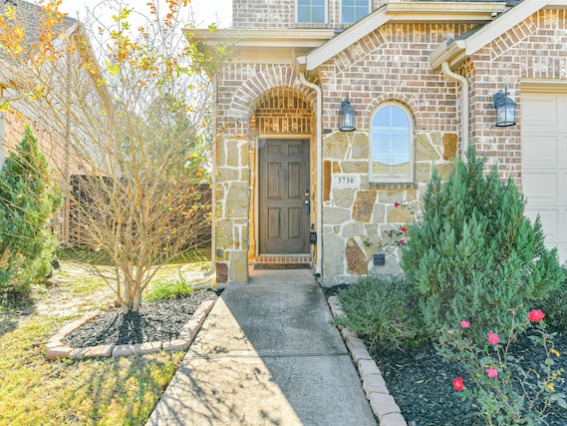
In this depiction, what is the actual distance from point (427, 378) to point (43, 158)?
5.16m

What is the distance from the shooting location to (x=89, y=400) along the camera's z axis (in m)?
2.73

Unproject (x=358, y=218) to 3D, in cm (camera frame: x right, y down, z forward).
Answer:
(107, 9, 558)

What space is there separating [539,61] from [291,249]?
4890mm

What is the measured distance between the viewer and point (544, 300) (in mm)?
3470

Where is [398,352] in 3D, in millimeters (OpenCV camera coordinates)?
(971, 1180, 3289)

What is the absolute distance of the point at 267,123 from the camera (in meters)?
7.38

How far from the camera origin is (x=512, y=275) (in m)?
2.82

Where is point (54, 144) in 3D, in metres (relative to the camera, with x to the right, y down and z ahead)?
(-2.59, -0.78, 4.51)

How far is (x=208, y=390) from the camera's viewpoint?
2842 mm

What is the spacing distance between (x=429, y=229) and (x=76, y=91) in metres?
3.53

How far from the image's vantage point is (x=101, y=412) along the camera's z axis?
8.53 feet

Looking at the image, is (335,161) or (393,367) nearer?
(393,367)

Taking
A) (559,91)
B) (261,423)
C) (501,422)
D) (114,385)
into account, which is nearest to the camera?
(501,422)

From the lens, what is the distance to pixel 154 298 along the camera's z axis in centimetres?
492

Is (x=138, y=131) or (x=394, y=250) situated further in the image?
(x=394, y=250)

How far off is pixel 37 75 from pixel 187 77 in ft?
4.71

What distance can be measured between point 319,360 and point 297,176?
4664 millimetres

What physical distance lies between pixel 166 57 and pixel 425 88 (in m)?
3.57

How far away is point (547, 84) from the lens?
5.26m

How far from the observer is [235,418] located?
2503 millimetres

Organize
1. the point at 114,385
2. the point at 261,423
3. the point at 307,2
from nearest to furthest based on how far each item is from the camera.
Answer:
1. the point at 261,423
2. the point at 114,385
3. the point at 307,2

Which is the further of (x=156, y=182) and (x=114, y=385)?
(x=156, y=182)
